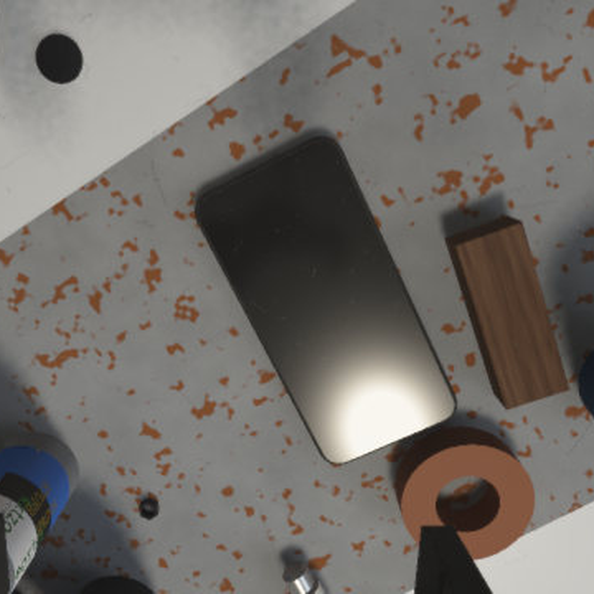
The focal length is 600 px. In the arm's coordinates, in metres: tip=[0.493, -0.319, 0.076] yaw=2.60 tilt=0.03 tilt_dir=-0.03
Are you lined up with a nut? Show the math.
Nut: at (149, 504)
Going straight down, the gripper lands at: (254, 326)
Offset right in the picture ≈ -0.054 m
Offset up in the picture ≈ -0.100 m
Picture right, in the arm's axes = (cos(yaw), sin(yaw)) = (cos(2.60), sin(2.60)) = (-0.857, 0.516)
Picture up, in the arm's axes = (-sin(yaw), cos(yaw)) = (-0.516, -0.857)
Move = offset right · picture right + offset up · picture up = -0.054 · (-0.857, 0.516) + (-0.100) · (-0.516, -0.857) = (0.098, 0.058) m
Target = tip + move = (0.493, -0.319) + (0.098, 0.058) = (0.591, -0.261) m
Length of the move = √(0.098² + 0.058²) = 0.114 m
Lined up (within 0.02 m)? 0.114 ≥ 0.02, so no
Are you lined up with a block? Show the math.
Block: at (507, 311)
Going straight down, the gripper lands at: (254, 326)
Offset right in the picture ≈ 0.115 m
Offset up in the picture ≈ 0.019 m
Picture right, in the arm's axes = (cos(yaw), sin(yaw)) = (cos(2.60), sin(2.60)) = (-0.857, 0.516)
Picture up, in the arm's axes = (-sin(yaw), cos(yaw)) = (-0.516, -0.857)
Move = offset right · picture right + offset up · picture up = 0.115 · (-0.857, 0.516) + 0.019 · (-0.516, -0.857) = (-0.108, 0.043) m
Target = tip + move = (0.493, -0.319) + (-0.108, 0.043) = (0.385, -0.276) m
Length of the move = √((-0.108)² + 0.043²) = 0.116 m
Lined up (within 0.02 m)? 0.116 ≥ 0.02, so no
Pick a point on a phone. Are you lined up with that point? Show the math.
Phone: at (327, 301)
Going straight down, the gripper lands at: (254, 326)
Offset right in the picture ≈ 0.034 m
Offset up in the picture ≈ 0.017 m
Picture right, in the arm's axes = (cos(yaw), sin(yaw)) = (cos(2.60), sin(2.60)) = (-0.857, 0.516)
Picture up, in the arm's axes = (-sin(yaw), cos(yaw)) = (-0.516, -0.857)
Move = offset right · picture right + offset up · picture up = 0.034 · (-0.857, 0.516) + 0.017 · (-0.516, -0.857) = (-0.038, 0.003) m
Target = tip + move = (0.493, -0.319) + (-0.038, 0.003) = (0.455, -0.316) m
Length of the move = √((-0.038)² + 0.003²) = 0.038 m
Lined up (within 0.02 m)? 0.038 ≥ 0.02, so no
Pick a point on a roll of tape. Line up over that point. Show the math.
Roll of tape: at (452, 461)
Going straight down, the gripper lands at: (254, 326)
Offset right in the picture ≈ 0.100 m
Offset up in the picture ≈ -0.059 m
Picture right, in the arm's axes = (cos(yaw), sin(yaw)) = (cos(2.60), sin(2.60)) = (-0.857, 0.516)
Picture up, in the arm's axes = (-sin(yaw), cos(yaw)) = (-0.516, -0.857)
Move = offset right · picture right + offset up · picture up = 0.100 · (-0.857, 0.516) + (-0.059) · (-0.516, -0.857) = (-0.055, 0.102) m
Target = tip + move = (0.493, -0.319) + (-0.055, 0.102) = (0.438, -0.217) m
Length of the move = √((-0.055)² + 0.102²) = 0.116 m
Lined up already (within 0.02 m)? 0.116 ≥ 0.02, so no
